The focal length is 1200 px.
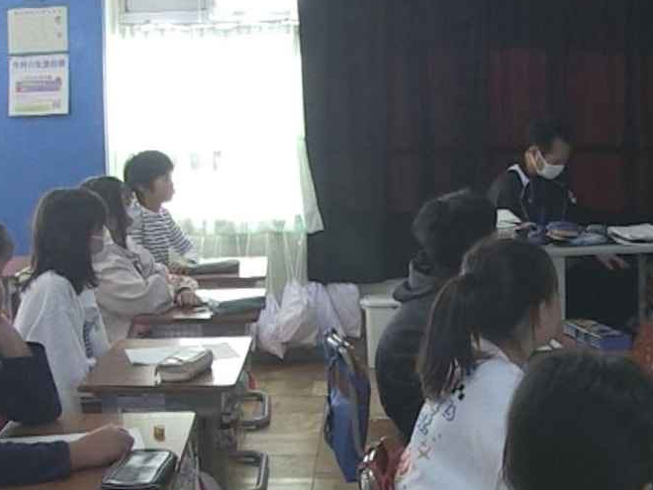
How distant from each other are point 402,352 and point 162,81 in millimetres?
3688

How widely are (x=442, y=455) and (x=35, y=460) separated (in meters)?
0.78

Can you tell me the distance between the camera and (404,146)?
20.0 ft

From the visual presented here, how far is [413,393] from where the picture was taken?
2.72 metres

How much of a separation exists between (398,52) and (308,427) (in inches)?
79.4

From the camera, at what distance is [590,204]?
6.09m

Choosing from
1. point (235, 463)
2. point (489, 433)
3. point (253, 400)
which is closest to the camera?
point (489, 433)

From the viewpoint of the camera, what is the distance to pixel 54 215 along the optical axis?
3.40 m

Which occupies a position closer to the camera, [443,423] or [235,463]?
[443,423]

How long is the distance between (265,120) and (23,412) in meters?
3.60

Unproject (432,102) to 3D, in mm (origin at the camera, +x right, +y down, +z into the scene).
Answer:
(535, -714, 6058)

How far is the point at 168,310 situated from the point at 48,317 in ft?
3.17

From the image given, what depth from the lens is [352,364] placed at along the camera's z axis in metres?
3.01

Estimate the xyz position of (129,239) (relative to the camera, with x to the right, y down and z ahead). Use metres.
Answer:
(-0.76, -0.02, 4.76)

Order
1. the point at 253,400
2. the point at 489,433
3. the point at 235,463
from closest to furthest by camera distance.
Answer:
the point at 489,433 < the point at 235,463 < the point at 253,400

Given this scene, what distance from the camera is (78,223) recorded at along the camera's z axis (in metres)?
3.39

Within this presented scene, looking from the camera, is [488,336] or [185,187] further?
[185,187]

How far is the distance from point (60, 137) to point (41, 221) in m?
2.58

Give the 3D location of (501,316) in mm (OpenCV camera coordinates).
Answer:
(318, 129, 2174)

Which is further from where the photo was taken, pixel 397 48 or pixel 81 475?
pixel 397 48

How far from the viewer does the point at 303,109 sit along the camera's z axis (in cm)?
608

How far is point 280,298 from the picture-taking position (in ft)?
20.6

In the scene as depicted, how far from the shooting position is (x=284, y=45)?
20.1 feet
